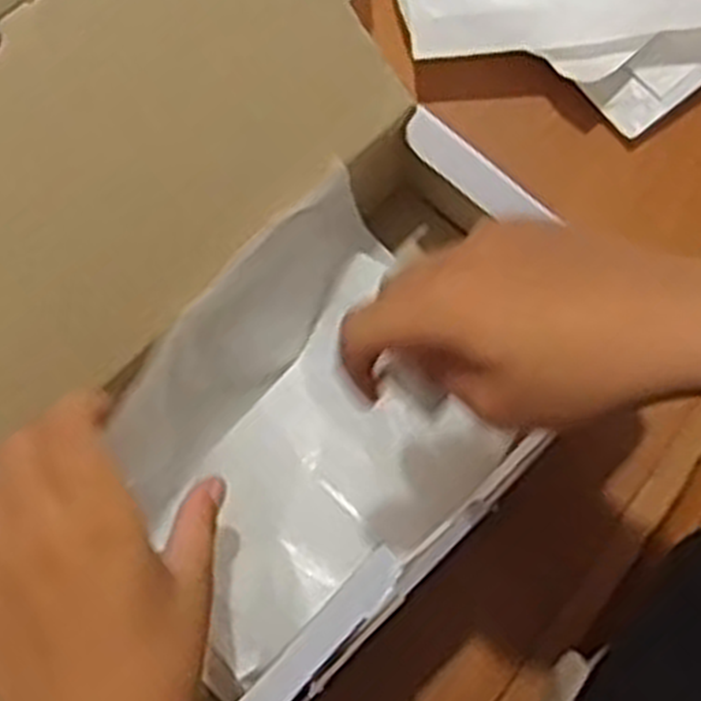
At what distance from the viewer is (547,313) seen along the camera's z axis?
1.168ft

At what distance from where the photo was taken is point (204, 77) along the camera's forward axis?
452mm

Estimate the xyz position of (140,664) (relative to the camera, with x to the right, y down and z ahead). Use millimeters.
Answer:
(-69, 101, 377)

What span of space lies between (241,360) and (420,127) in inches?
5.59

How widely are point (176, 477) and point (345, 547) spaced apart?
9.0cm

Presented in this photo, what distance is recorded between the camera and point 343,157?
488mm

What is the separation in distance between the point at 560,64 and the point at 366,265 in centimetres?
16.0

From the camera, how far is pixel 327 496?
532 millimetres

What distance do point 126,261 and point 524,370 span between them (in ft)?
0.64

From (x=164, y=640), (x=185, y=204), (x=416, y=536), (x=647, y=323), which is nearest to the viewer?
(x=647, y=323)

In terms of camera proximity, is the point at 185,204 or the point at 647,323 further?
the point at 185,204

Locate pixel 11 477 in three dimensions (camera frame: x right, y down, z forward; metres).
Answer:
(-0.121, 0.044, 0.398)

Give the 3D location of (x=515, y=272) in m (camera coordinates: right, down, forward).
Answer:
(0.055, -0.027, 0.365)

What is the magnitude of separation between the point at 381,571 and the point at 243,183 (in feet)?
0.56

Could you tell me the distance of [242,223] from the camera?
0.48 metres

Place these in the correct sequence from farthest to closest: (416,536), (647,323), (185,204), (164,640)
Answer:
(416,536) → (185,204) → (164,640) → (647,323)

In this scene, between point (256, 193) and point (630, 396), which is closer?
point (630, 396)

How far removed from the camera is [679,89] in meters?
0.60

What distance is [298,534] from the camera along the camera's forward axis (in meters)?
0.52

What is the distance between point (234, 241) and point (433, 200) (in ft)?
0.48

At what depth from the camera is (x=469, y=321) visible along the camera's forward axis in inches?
14.35

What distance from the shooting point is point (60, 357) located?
1.542 ft
